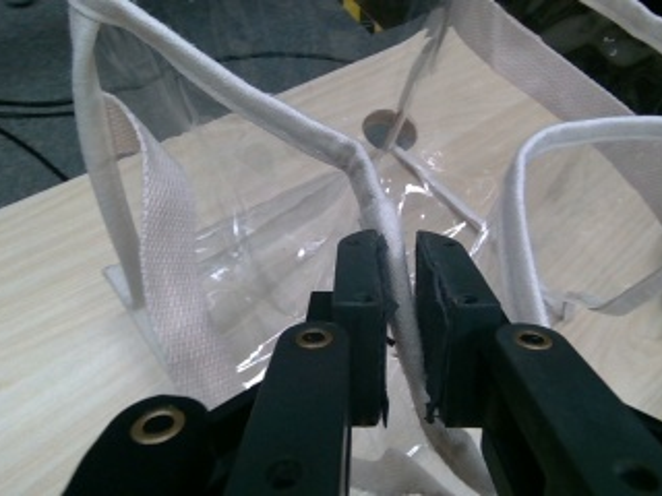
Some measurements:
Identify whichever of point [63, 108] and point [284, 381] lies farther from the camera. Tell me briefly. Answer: Point [63, 108].
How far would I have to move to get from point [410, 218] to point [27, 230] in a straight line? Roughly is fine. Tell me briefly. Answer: Straight line: 11 inches.
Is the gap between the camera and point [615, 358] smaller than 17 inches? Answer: yes
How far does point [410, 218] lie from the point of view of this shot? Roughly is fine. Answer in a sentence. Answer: It's roughly 14 inches from the lens.
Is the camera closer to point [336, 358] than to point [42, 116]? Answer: yes
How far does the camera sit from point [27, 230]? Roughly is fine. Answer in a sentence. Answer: That's 12 inches.
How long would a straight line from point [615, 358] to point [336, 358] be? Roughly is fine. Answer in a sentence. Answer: My estimate is 13 inches.
